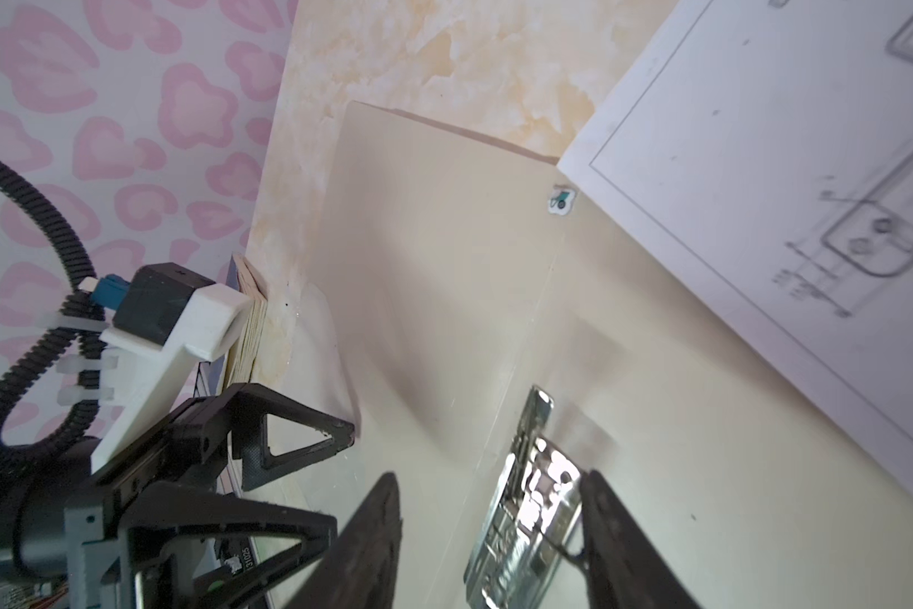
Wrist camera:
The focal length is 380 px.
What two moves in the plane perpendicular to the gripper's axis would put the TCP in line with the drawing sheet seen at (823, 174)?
right by 102 mm / up by 63 mm

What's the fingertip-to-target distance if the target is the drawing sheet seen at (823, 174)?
129 mm

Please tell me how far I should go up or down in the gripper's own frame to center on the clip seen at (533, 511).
down by 72 mm

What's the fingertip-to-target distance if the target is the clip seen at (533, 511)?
86 mm

